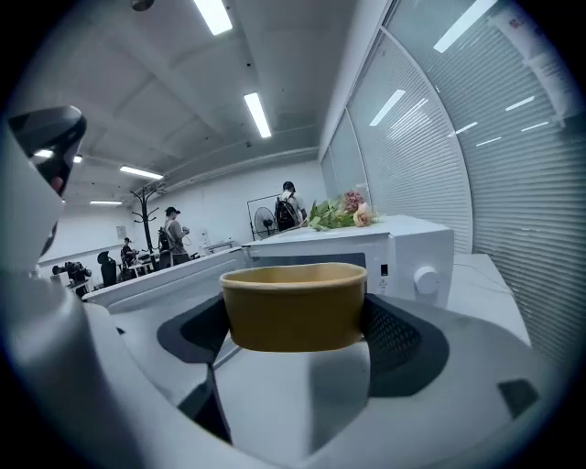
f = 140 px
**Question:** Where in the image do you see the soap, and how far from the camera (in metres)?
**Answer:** I can't tell, because I don't see any soap.

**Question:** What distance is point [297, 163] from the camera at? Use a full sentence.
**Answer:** From where the picture was taken, point [297, 163] is about 4.03 m away.

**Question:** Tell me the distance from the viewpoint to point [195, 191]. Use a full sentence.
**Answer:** The camera is separated from point [195, 191] by 4.22 m.

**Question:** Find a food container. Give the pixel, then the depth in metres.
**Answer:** [294, 304], 0.06 m

